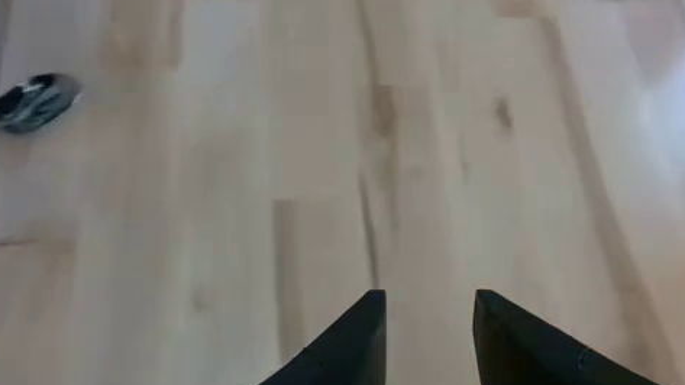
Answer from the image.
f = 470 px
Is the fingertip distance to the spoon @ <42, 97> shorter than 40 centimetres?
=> yes
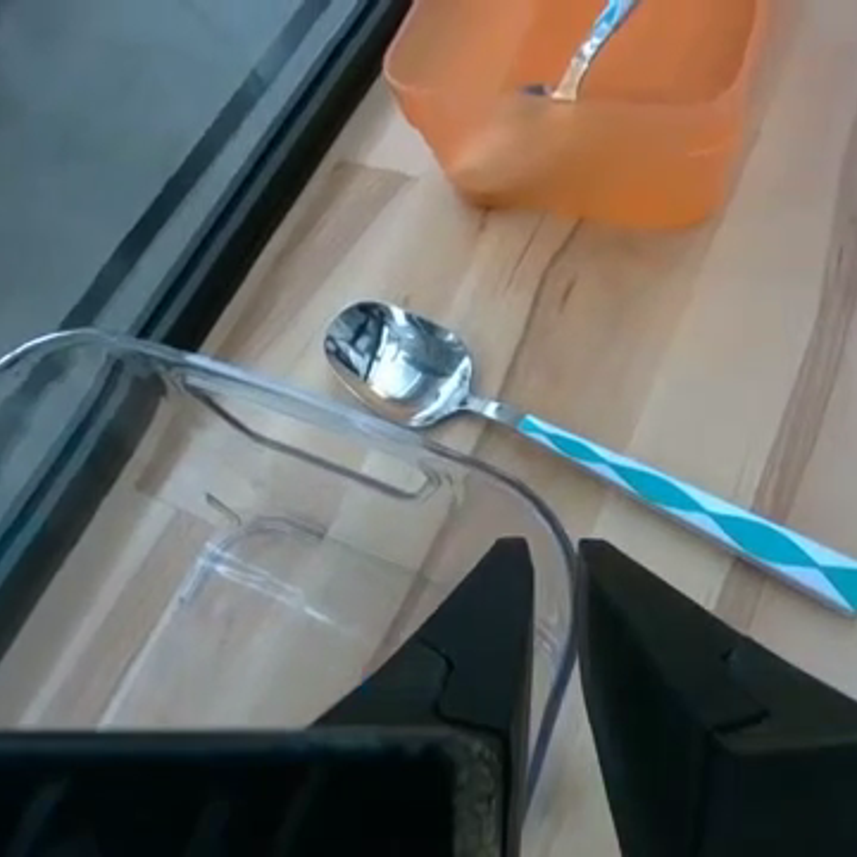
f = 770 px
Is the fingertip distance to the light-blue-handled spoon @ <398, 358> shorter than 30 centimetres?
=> yes
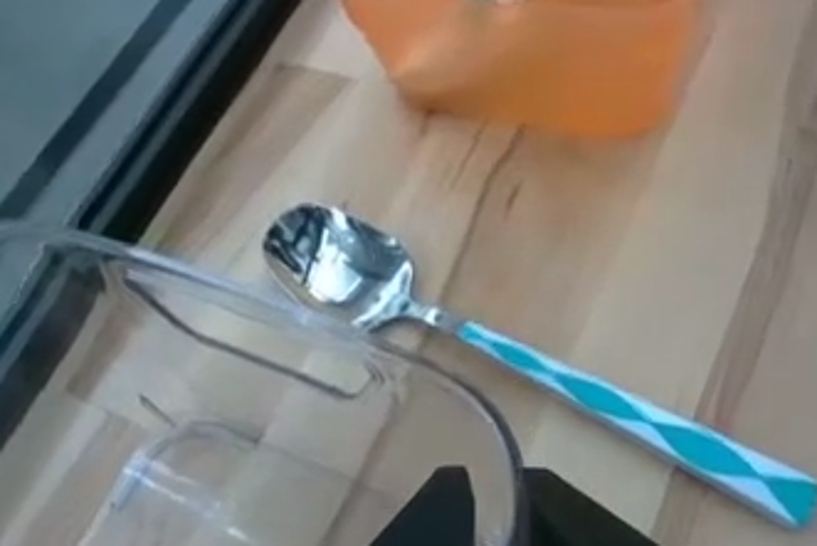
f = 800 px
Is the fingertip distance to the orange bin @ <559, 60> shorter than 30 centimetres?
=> yes
